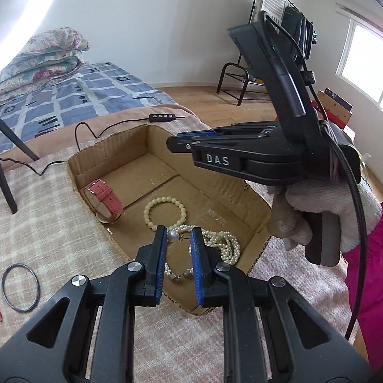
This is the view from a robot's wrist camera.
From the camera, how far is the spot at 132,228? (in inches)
9.0 inches
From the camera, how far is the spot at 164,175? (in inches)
11.8 inches
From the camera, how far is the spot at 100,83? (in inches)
25.7 inches
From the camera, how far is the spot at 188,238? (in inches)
9.0 inches
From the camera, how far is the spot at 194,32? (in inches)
48.4 inches
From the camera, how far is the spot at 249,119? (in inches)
55.0 inches
